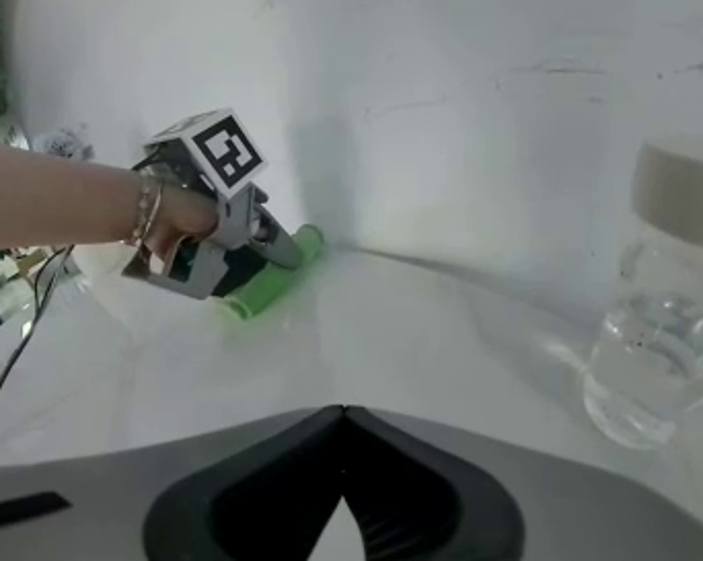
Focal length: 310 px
Prompt: Is it the case that the point at 264,151 lies farther from the camera than the green cloth at 257,282?
Response: Yep.

Prompt: How far is the point at 621,286 from me, looking through this camera? Use a full sentence.
Response: The point at 621,286 has a depth from the camera of 239 millimetres.

Prompt: Compare the point at 309,305 with the point at 233,192: which one is closer to the camera? Use a full sentence.
Response: In this photo, of the point at 309,305 and the point at 233,192, the one closer to the camera is the point at 233,192.

Prompt: depth from camera for the point at 290,83
Use a full sentence.
Response: The z-distance from the camera to the point at 290,83 is 317 millimetres.

